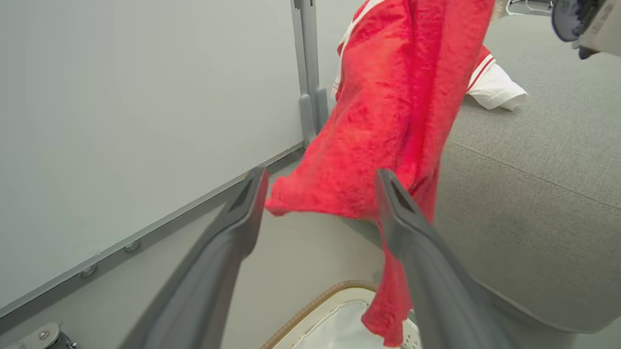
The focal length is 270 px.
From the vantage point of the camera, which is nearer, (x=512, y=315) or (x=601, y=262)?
(x=601, y=262)

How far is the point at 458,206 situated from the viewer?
419 millimetres

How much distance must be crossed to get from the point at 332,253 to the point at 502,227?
1.123 ft

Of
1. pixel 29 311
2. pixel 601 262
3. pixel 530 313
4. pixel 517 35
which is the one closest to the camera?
pixel 601 262

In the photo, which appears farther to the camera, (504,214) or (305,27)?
(305,27)

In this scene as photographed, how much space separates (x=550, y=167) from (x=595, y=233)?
0.091 m

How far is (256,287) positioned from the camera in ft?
1.821

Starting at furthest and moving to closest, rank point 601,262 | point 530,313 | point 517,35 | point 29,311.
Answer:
point 517,35 > point 29,311 > point 530,313 > point 601,262

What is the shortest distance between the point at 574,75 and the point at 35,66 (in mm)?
887

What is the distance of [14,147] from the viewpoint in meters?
0.405

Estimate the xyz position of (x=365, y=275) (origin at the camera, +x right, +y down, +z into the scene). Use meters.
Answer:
(0.114, 0.212, 0.576)

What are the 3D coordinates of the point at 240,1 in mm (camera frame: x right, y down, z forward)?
(-139, -345, 525)

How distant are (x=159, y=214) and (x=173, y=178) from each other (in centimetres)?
10.0

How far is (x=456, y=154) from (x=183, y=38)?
515 millimetres

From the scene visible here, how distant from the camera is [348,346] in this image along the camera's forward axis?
0.450 metres

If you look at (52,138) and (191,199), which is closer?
(52,138)

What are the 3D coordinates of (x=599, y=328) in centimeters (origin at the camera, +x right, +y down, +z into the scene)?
(40.4, 21.7, 35.8)

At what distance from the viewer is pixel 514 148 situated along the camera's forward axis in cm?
37.3

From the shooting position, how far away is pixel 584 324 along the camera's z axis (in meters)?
0.357

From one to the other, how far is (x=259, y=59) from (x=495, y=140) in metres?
0.505

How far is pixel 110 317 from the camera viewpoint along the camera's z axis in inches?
19.37

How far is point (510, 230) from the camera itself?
14.73 inches

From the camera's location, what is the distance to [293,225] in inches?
26.88
